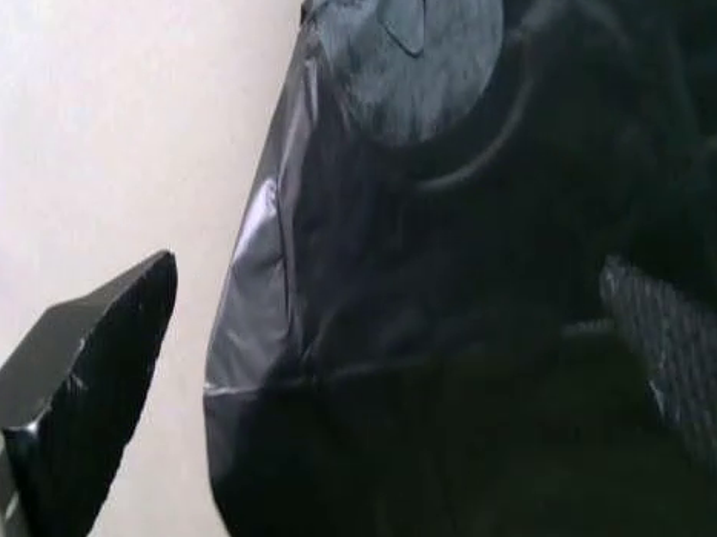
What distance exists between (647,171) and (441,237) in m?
0.06

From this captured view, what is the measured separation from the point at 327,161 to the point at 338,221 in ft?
0.06

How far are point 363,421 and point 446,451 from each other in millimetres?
35

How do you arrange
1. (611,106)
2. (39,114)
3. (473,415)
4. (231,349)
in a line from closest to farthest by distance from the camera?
(611,106) < (473,415) < (231,349) < (39,114)

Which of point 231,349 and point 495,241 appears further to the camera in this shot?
point 231,349

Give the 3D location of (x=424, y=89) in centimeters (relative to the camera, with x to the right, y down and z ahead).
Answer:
(2.2, -4.4, 16.5)

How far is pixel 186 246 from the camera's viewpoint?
1.000ft

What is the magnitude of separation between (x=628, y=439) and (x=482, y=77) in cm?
9.5

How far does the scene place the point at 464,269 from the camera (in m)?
0.17

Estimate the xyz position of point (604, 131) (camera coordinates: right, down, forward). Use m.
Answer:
(0.070, -0.029, 0.145)

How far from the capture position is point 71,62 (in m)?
0.30

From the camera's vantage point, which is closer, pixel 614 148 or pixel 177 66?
pixel 614 148

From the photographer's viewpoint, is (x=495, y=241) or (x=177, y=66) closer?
(x=495, y=241)

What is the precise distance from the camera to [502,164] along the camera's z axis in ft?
0.52

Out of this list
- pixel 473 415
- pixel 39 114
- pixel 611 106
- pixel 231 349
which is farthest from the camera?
pixel 39 114

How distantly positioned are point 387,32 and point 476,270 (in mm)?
67

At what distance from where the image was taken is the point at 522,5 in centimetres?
14.8

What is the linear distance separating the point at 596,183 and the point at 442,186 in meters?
0.05

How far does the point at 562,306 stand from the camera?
160 mm

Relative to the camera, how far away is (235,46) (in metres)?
0.25

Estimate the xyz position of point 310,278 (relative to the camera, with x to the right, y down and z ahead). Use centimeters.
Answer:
(-2.0, 0.3, 20.3)

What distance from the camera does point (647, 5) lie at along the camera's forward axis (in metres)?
0.13

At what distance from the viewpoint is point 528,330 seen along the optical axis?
167 mm
